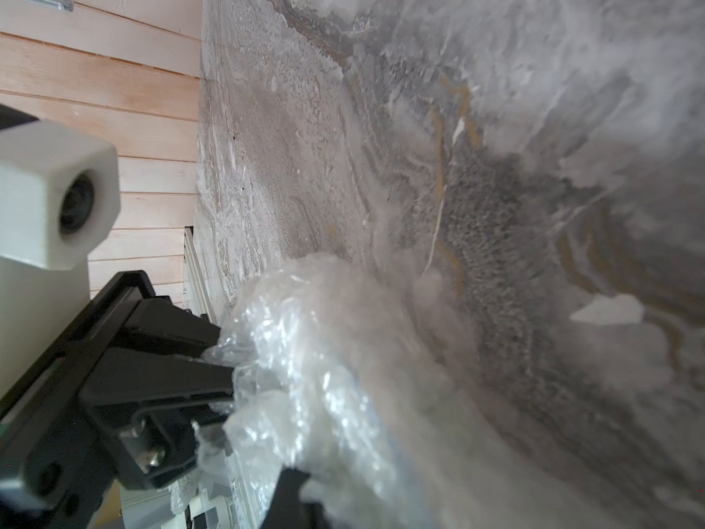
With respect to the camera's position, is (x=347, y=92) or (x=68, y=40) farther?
(x=68, y=40)

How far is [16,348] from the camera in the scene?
8.3cm

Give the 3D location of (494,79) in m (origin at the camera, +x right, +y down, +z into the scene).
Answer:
(0.041, -0.051, 0.092)

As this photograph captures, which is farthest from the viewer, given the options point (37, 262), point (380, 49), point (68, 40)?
point (68, 40)

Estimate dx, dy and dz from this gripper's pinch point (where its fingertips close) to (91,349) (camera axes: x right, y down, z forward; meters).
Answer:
(-0.087, -0.020, 0.005)

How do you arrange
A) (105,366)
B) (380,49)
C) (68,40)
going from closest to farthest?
(105,366), (380,49), (68,40)

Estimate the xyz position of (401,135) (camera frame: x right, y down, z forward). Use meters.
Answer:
(0.018, -0.048, 0.122)

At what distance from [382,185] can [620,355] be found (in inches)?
3.55

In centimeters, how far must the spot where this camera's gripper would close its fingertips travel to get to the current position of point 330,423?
2.2

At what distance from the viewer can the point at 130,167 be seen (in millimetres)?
473

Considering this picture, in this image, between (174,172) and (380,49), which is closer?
(380,49)

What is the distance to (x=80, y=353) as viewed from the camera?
9.8 centimetres

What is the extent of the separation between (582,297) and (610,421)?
0.092 feet

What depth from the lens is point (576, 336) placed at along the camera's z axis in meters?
0.084

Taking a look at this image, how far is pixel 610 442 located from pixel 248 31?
30.8cm

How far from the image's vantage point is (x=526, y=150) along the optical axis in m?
0.088

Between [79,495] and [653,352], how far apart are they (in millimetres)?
171

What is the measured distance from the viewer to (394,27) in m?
0.119

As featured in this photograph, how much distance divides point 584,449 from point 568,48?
0.308 feet

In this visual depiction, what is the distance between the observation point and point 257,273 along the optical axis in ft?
0.877

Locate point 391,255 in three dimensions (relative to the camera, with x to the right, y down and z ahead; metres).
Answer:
(0.016, -0.004, 0.132)

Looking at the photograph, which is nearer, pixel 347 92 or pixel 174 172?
pixel 347 92

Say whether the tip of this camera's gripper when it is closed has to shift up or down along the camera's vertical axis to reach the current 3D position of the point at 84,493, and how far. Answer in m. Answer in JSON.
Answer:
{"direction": "down", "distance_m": 0.026}

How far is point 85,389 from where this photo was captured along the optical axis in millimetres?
88

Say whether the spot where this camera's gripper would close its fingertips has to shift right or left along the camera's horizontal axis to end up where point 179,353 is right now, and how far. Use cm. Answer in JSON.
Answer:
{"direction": "left", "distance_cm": 6.0}

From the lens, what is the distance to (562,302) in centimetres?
8.5

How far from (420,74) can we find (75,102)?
53.3 cm
